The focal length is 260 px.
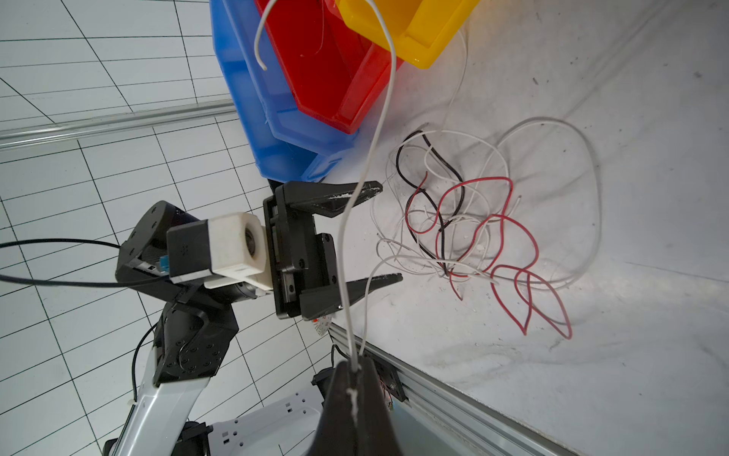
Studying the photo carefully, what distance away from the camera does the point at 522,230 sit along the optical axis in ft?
0.654

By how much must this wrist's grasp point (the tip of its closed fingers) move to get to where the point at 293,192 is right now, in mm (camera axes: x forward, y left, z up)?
(110, 50, 77)

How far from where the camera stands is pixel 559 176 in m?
0.167

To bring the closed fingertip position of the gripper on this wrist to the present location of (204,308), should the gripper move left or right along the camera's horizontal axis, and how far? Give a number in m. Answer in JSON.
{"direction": "left", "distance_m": 0.145}

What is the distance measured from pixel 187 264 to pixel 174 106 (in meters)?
0.783

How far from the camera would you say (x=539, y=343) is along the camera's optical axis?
21.9 cm

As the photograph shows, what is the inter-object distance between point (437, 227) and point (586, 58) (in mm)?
165

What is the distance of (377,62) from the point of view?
217 millimetres

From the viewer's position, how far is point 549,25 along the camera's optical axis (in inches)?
5.79

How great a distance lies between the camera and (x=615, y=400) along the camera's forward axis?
0.602 feet

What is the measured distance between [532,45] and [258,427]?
60.0 centimetres

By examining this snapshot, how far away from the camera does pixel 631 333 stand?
0.162 metres

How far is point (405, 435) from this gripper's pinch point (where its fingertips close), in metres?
0.608

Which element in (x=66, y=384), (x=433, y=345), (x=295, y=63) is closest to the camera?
(x=295, y=63)

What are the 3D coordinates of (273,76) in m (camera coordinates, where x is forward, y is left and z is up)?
(0.283, 0.090, 0.158)

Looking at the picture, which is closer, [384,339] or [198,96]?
[384,339]

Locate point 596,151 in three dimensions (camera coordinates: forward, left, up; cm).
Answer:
(14.8, -14.1, 4.2)

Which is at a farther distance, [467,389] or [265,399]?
[265,399]

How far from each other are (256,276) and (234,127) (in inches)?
31.20

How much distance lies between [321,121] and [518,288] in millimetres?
257

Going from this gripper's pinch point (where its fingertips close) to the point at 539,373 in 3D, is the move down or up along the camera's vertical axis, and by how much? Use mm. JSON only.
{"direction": "down", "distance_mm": 71}

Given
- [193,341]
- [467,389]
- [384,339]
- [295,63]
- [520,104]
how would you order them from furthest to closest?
[384,339] > [467,389] > [295,63] > [193,341] > [520,104]

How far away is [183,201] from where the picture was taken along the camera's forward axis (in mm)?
747

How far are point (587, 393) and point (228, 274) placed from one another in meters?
0.283

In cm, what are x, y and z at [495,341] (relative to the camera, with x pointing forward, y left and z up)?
(26.1, -14.5, -10.8)

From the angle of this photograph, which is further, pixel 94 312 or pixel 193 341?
pixel 94 312

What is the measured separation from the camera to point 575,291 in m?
0.182
